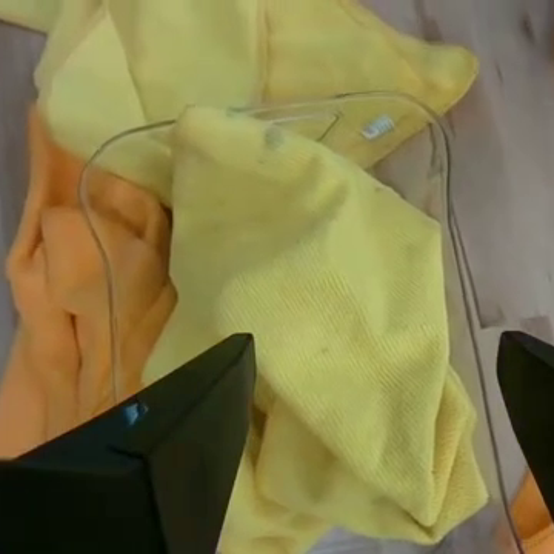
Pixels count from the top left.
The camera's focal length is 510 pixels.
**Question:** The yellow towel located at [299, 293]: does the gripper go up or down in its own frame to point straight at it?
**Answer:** down

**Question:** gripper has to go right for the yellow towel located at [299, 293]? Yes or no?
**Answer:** No.

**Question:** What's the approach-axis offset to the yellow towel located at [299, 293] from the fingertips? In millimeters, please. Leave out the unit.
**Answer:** 98

